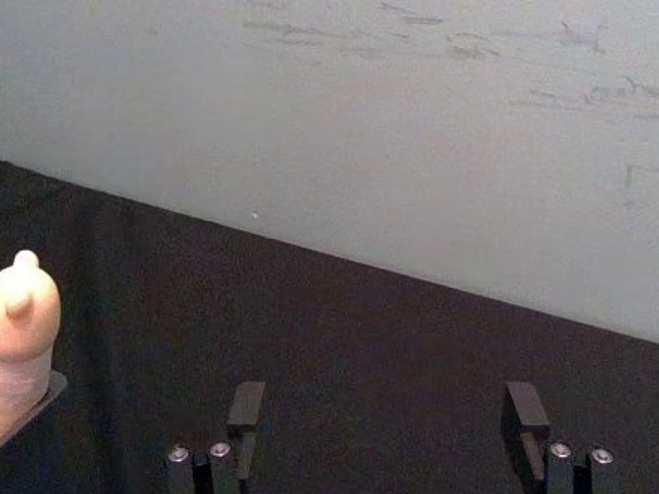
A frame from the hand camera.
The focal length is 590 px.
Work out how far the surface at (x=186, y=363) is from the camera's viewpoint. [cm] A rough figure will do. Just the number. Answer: 35
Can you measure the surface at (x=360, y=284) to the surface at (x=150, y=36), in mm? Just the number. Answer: 235
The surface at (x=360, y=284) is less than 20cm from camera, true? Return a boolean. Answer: False
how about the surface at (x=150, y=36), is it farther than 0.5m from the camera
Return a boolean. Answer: False
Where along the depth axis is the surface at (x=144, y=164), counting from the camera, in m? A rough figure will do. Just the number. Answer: 0.48
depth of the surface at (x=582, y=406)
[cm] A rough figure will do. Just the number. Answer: 33
